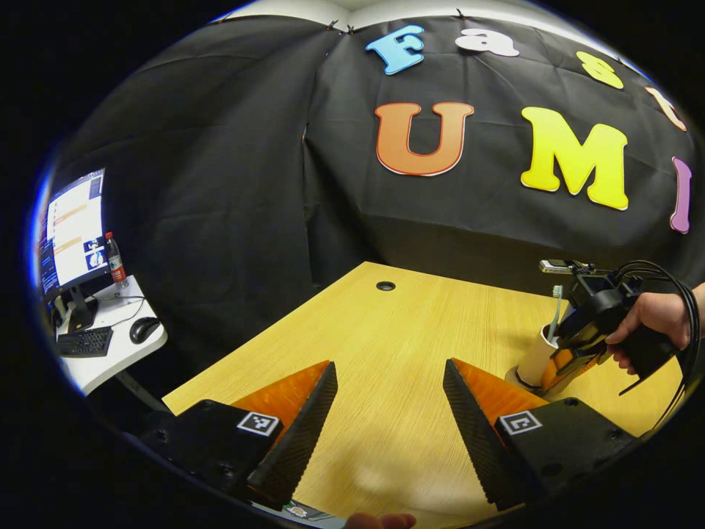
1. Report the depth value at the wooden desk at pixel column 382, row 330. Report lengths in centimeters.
39.6 centimeters
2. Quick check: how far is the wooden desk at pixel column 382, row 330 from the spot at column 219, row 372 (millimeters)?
292 millimeters
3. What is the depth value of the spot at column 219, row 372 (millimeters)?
279 millimeters
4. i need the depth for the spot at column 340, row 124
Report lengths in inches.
24.8 inches
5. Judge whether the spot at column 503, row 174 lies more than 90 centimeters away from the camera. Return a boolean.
false
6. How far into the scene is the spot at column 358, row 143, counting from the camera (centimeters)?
63.5 centimeters
